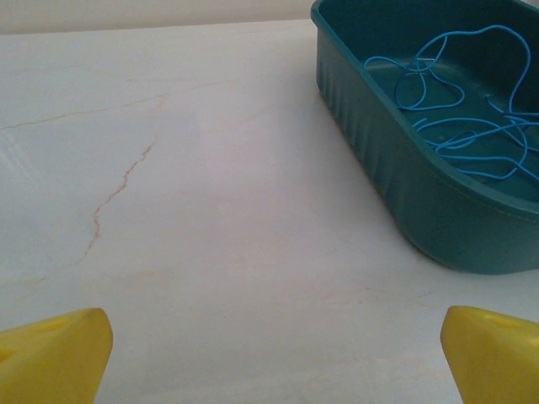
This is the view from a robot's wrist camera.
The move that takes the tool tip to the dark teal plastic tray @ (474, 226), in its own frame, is 8.2 cm to the right, 0.4 cm up and 4.9 cm forward.
